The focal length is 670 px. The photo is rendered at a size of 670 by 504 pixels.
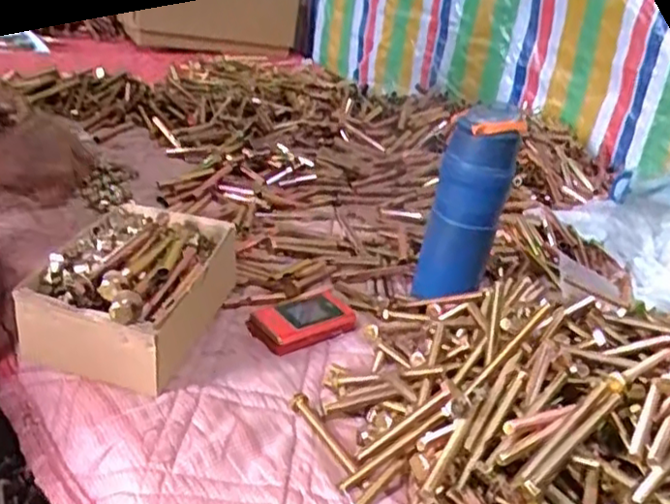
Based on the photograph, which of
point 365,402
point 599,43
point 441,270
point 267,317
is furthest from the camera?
point 599,43

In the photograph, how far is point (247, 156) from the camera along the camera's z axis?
3.345 feet

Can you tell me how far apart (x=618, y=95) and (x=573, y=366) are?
0.77 metres

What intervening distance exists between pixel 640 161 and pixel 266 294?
74.7 centimetres

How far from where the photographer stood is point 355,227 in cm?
93.3

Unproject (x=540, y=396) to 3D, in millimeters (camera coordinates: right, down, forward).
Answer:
(154, 109, 502)

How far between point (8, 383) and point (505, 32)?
1.11 meters

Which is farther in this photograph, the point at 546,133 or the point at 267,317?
the point at 546,133

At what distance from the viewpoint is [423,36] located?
61.04 inches

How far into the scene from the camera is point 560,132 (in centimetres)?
118.7

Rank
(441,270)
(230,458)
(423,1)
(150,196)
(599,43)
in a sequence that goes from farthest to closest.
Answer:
(423,1) > (599,43) > (150,196) > (441,270) > (230,458)

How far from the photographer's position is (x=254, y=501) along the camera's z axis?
47.5 cm

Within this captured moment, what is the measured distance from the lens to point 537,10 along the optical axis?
1.30 m

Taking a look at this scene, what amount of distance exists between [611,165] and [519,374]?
78.8 centimetres

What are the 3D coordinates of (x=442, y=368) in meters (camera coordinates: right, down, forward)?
(0.088, 0.096, 0.549)

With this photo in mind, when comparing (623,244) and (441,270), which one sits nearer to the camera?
(441,270)

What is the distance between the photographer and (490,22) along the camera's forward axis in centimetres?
133.9

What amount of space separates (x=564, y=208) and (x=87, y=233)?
2.237 ft

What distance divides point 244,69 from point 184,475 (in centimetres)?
122.4

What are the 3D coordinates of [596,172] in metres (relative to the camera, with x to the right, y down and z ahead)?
(0.450, -0.137, 1.150)

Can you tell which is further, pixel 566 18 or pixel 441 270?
pixel 566 18

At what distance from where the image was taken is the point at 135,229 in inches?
25.80

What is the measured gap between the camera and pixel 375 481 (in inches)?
20.06
